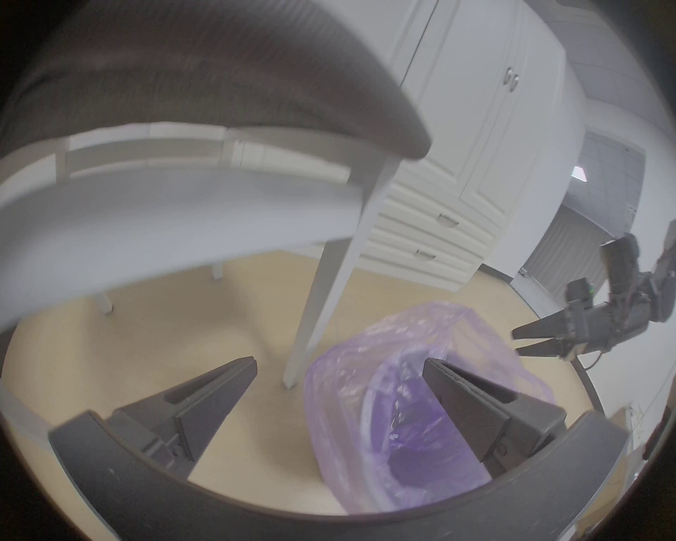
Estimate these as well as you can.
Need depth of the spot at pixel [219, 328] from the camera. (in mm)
374 mm
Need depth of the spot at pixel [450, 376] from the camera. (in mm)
65 mm
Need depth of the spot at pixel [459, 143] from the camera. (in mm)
499 mm
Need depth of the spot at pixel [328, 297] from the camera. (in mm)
178 mm
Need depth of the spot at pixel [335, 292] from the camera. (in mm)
182 mm
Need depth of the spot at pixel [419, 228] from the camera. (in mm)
693 mm
